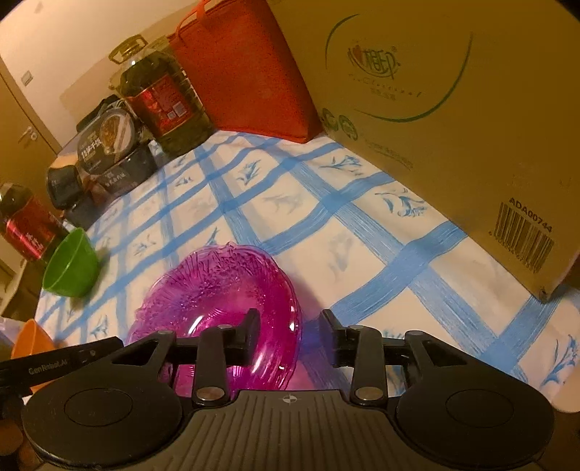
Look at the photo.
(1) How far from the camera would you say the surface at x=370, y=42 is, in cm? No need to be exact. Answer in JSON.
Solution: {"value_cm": 17}
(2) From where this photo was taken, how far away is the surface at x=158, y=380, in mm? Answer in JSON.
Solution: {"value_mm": 58}
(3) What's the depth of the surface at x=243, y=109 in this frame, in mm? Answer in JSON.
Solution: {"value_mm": 473}
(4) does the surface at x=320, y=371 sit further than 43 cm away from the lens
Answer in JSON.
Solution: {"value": false}
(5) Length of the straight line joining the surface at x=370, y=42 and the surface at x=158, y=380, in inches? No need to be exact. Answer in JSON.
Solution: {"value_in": 10}
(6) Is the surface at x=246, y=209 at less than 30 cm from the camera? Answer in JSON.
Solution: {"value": false}
